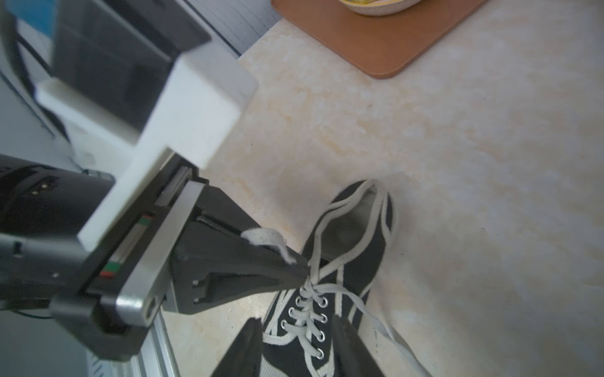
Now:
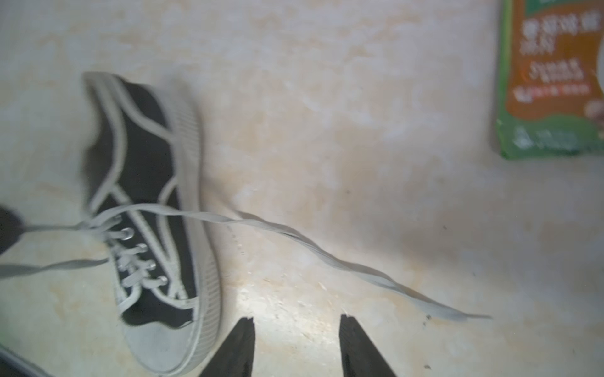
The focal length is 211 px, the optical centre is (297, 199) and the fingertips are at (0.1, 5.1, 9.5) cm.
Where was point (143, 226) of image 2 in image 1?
[339, 306]
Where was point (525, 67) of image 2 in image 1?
out of view
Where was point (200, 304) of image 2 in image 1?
out of view
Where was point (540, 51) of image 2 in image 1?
out of view
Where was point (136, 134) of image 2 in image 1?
[377, 236]
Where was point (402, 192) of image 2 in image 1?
out of view
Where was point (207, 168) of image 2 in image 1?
[381, 267]
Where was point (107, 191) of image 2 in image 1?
[336, 267]
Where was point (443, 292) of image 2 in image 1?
out of view
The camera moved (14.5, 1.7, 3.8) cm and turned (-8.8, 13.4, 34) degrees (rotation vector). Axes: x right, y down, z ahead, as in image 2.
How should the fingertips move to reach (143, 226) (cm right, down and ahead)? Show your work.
Same point in image 1: (339, 306)
Lens distortion: small
With the camera's turn undone = (339, 306) rotated by (8.8, -13.4, -34) degrees = (329, 242)
Shift in x = 329 - 143 = 186 px
Pixels from centre = 329 - 297 = 32 px
Depth = (focal length * move right - pixels from centre * move ahead) / shift = (211 * 14.5 - 32 * 3.8) / 186 = (3059.5 - 121.6) / 186 = 2937.9 / 186 = 15.8 cm
Right of the camera ~ -11.5 cm
Down from the camera ~ 1.8 cm
From the fingertips = (right, down, depth) - fingertips = (-11.5, 1.8, 15.8) - (0.1, 5.1, 9.5) = (-11.6, -3.3, 6.3) cm
Between the fingers? no
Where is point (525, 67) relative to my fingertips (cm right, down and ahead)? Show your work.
Same point in image 1: out of view, so can't triangulate
Depth by eye ~ 15.6 cm
Right of the camera ~ 16.8 cm
Down from the camera ~ -9.2 cm
From the fingertips = (right, down, depth) - fingertips = (16.8, -9.2, 15.6) - (0.1, 5.1, 9.5) = (16.7, -14.3, 6.1) cm
Between the fingers? no
